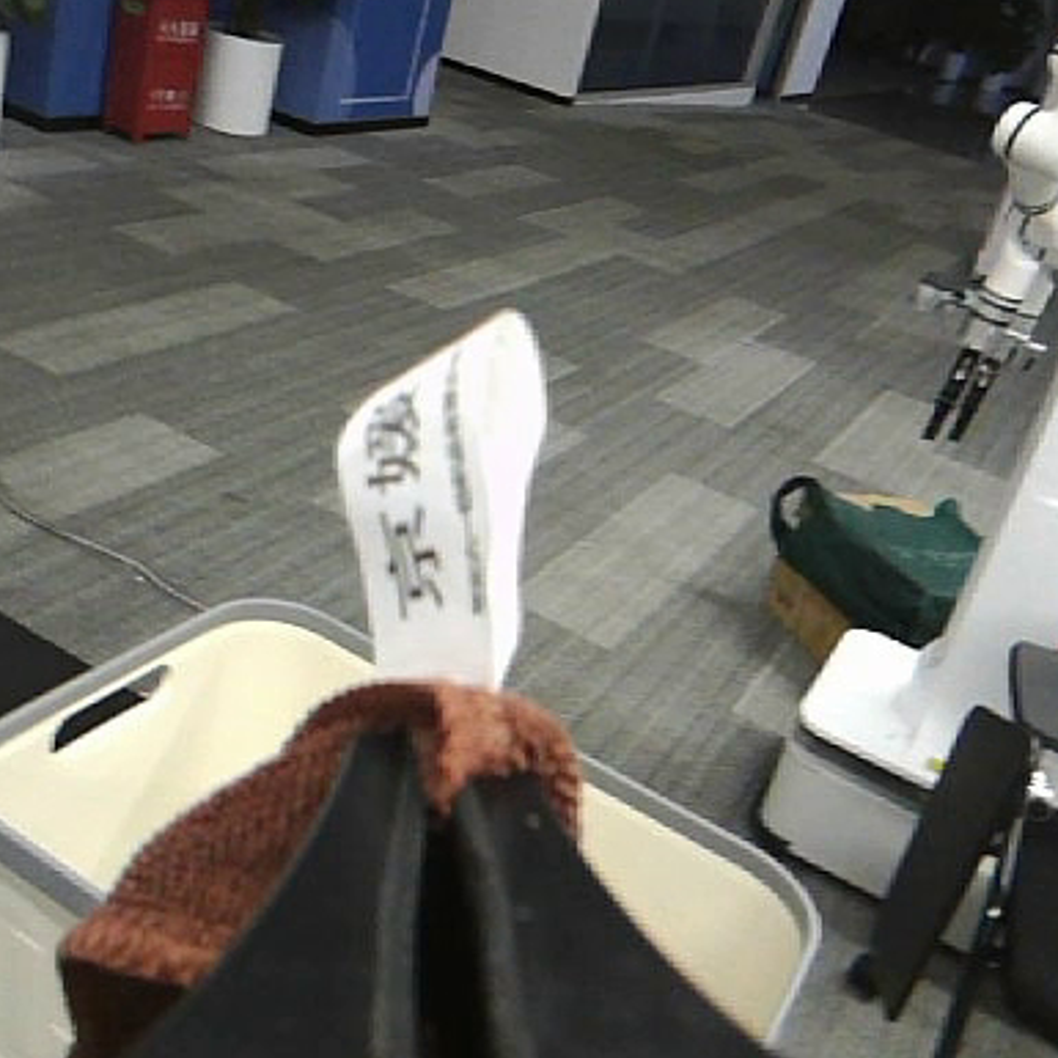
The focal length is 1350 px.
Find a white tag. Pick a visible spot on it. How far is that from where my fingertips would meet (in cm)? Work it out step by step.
Where the fingertips would meet: at (422, 828), depth: about 12.1 cm
White tag: at (438, 452), depth: about 13.3 cm
Ahead = object depth - fingertip depth = 13.3 - 12.1 = 1.2 cm
Right of the fingertips: about 0.2 cm
Down from the fingertips: about -3.4 cm
Total distance = sqrt(ahead^2 + right^2 + down^2) = sqrt(1.2^2 + 0.2^2 + (-3.4)^2) = 3.6 cm
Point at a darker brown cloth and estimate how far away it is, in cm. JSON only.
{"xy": [204, 875], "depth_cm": 12.0}
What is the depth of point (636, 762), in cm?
237.8
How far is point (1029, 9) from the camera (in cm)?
749.0
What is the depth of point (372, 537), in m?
0.135
